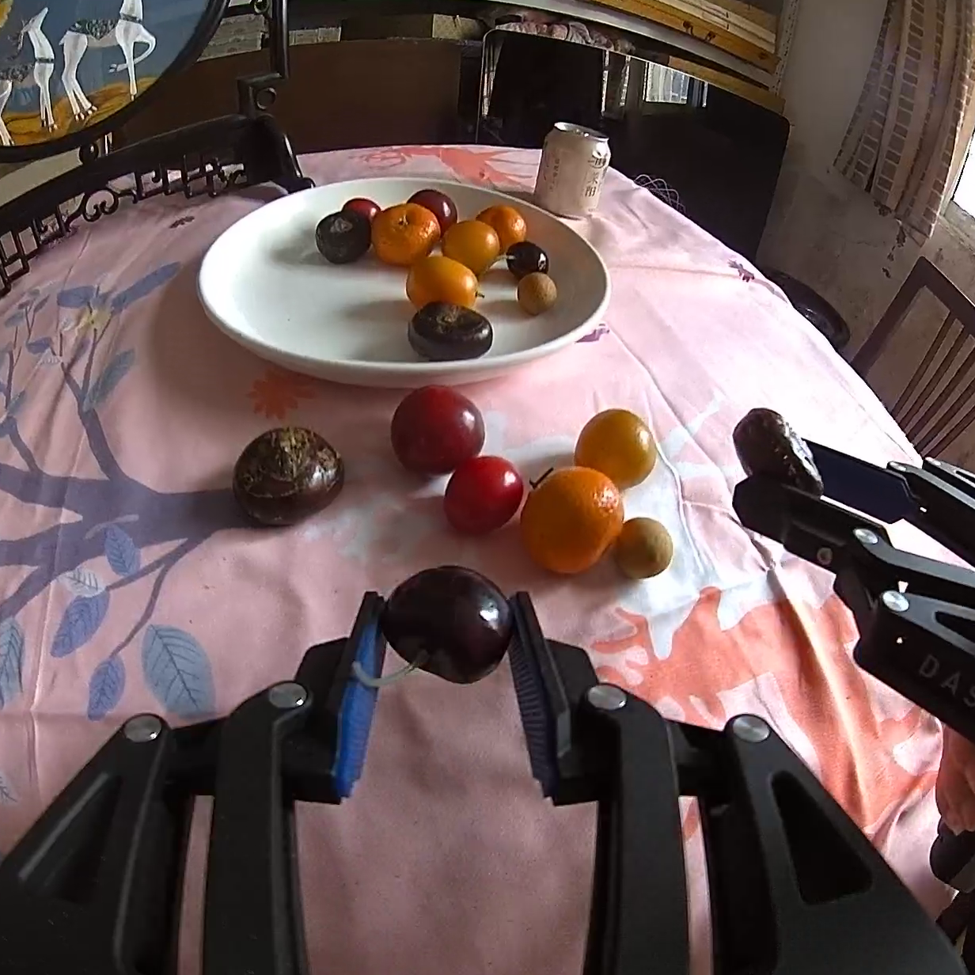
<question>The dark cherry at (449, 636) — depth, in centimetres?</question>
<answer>10.4 centimetres</answer>
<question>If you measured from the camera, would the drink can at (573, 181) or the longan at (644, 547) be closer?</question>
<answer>the longan</answer>
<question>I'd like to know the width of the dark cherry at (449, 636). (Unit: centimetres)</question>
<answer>3.0 centimetres</answer>
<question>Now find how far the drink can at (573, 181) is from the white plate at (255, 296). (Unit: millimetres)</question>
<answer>310 millimetres</answer>
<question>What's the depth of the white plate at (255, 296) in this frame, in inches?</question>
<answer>10.7 inches</answer>
